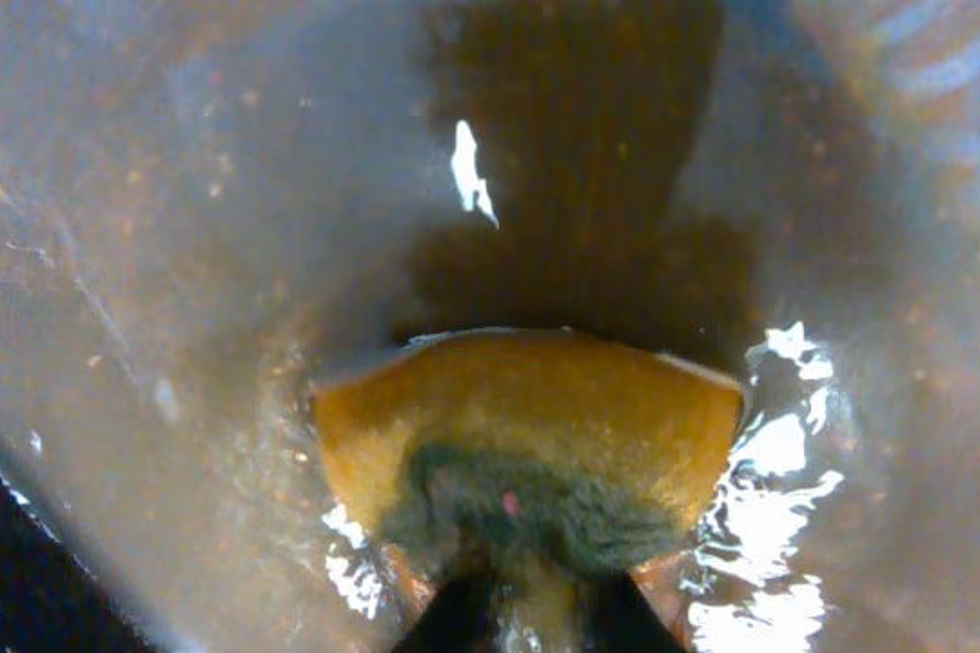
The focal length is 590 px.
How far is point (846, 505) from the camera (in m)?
0.09
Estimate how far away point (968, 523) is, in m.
0.09
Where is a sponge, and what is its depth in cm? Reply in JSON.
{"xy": [525, 436], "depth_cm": 7.5}
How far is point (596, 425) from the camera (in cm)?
7.4
